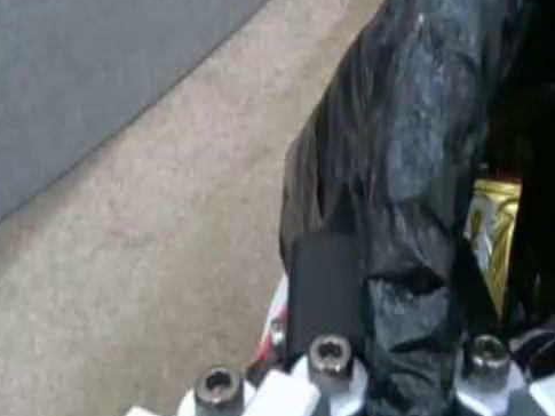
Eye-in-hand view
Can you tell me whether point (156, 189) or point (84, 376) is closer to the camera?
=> point (84, 376)
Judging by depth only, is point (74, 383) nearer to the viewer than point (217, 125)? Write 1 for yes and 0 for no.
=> 1
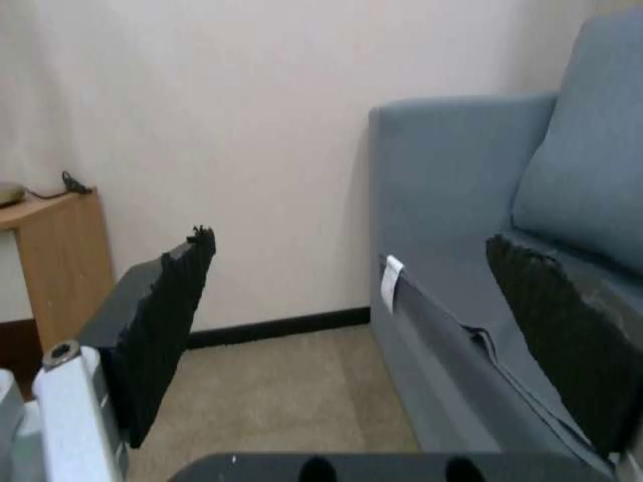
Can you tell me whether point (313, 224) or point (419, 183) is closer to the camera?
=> point (419, 183)
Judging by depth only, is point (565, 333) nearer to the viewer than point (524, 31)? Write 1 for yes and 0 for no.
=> 1
